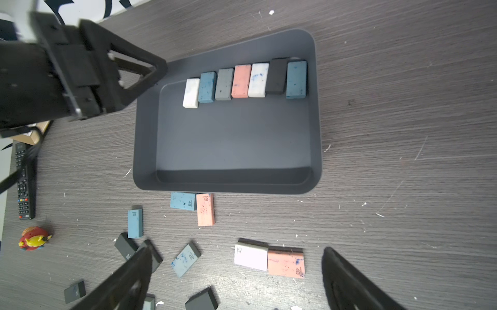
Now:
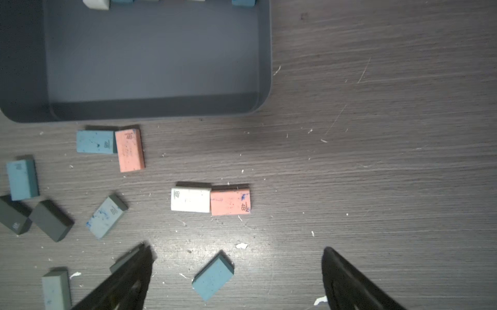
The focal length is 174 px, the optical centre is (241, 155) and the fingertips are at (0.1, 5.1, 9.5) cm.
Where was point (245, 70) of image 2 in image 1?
[297, 149]
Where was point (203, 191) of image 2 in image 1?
[261, 250]
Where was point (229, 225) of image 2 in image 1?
[284, 285]
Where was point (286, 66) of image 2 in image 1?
[336, 144]
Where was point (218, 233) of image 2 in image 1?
[274, 291]
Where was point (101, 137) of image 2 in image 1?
[186, 197]
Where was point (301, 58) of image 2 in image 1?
[351, 138]
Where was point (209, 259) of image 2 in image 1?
out of view
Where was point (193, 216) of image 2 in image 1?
[251, 270]
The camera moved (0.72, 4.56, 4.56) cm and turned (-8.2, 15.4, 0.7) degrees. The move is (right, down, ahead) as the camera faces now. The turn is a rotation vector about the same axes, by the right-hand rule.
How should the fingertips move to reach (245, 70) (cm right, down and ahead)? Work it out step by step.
Match in image 1: (297, 149)
Lens distortion: small, but non-square pixels can throw off triangulation
Estimated depth ≈ 19.5 cm
Right of the camera ≈ 0.5 cm
Down from the camera ≈ -8.9 cm
Offset = (right, down, depth) − fingertips = (0.5, -8.9, 19.5) − (0.1, 5.1, 9.5) = (0.4, -14.0, 10.0) cm
Would the fingertips close on that exact spot? no
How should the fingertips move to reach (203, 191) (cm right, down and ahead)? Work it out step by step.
Match in image 1: (261, 250)
Lens distortion: small, but non-square pixels can throw off triangulation
Estimated depth ≈ 19.7 cm
Right of the camera ≈ -4.3 cm
Down from the camera ≈ 3.8 cm
Offset = (right, down, depth) − fingertips = (-4.3, 3.8, 19.7) − (0.1, 5.1, 9.5) = (-4.4, -1.3, 10.2) cm
Would the fingertips close on that exact spot? no
